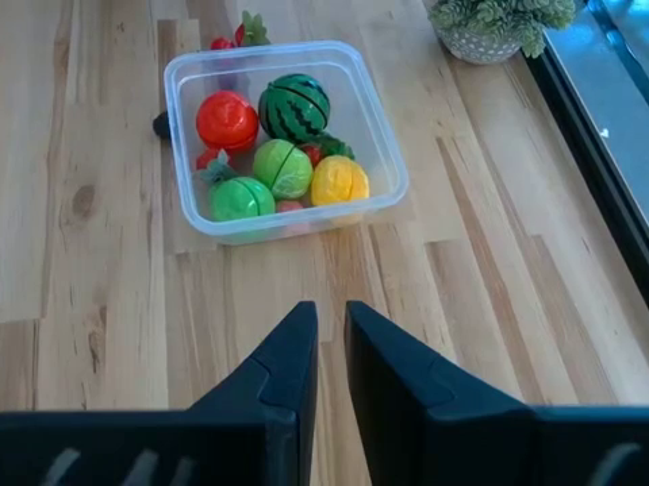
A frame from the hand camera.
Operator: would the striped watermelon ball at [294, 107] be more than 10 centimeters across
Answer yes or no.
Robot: No.
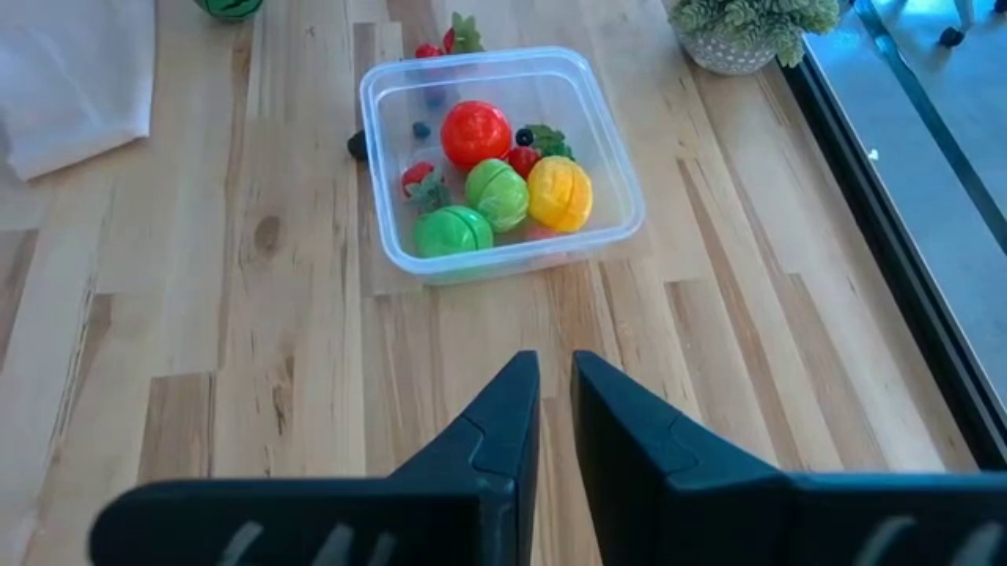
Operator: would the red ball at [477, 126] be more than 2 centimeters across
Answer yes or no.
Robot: Yes.
